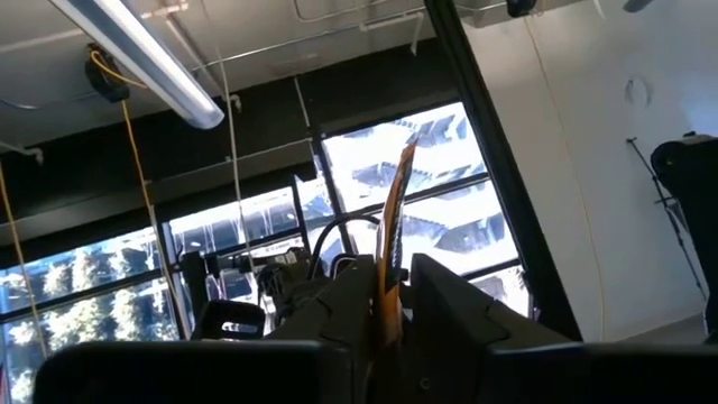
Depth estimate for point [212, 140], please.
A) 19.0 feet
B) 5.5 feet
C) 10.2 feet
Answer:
C
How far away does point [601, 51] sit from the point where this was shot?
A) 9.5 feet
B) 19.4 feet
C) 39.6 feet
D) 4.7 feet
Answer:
A
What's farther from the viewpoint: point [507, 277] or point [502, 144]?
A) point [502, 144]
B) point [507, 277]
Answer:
B
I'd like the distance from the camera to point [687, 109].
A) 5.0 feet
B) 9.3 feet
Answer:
B
